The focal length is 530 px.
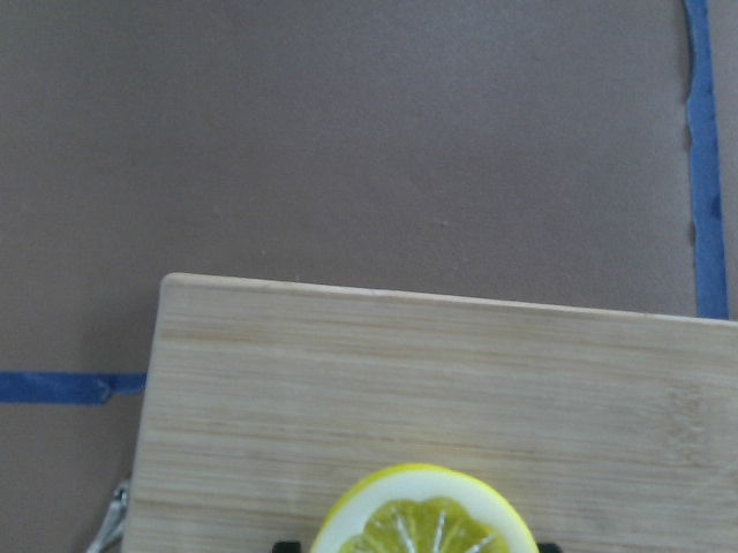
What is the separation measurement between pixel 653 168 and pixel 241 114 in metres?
0.14

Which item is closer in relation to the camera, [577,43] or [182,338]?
[182,338]

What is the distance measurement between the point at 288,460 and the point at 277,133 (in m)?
0.11

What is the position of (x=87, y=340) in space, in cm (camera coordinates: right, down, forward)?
(-9.3, 2.2, 17.4)

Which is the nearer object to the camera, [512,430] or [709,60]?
[512,430]

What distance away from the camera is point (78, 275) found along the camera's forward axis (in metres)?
0.18

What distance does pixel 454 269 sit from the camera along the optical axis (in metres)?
0.18

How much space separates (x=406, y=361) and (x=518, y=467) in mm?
42

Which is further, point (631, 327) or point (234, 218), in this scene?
point (234, 218)

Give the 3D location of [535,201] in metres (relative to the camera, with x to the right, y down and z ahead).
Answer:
(0.057, -0.025, 0.182)

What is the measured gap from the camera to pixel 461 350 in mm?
153

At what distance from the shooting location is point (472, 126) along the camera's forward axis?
187 mm

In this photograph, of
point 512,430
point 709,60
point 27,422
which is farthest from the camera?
point 709,60

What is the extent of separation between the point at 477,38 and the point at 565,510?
0.16 m

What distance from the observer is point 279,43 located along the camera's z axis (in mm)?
191

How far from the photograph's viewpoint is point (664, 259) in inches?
7.08

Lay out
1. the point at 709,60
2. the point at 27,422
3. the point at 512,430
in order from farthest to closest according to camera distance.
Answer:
the point at 709,60
the point at 27,422
the point at 512,430

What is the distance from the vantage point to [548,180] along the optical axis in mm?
184

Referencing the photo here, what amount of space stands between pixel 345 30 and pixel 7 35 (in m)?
0.12

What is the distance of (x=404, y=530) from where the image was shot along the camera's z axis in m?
0.13

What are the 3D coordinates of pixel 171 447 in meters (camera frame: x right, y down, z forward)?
(-0.056, 0.049, 0.150)

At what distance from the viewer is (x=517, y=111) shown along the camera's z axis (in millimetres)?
187

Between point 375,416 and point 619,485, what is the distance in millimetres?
70
